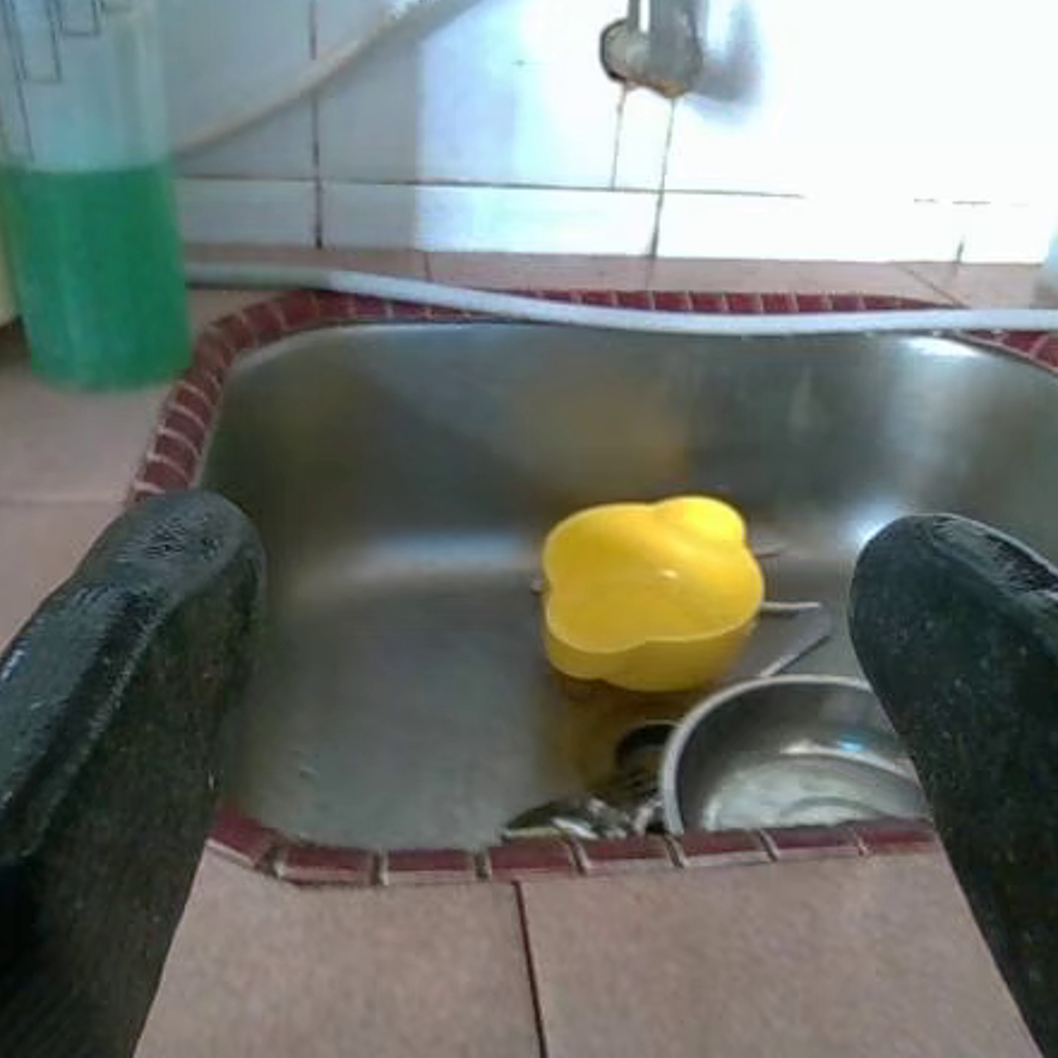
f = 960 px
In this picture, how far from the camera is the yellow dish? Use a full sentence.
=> The camera is separated from the yellow dish by 48 centimeters.
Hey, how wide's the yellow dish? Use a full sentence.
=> The physical width of the yellow dish comes out to 10 centimeters.
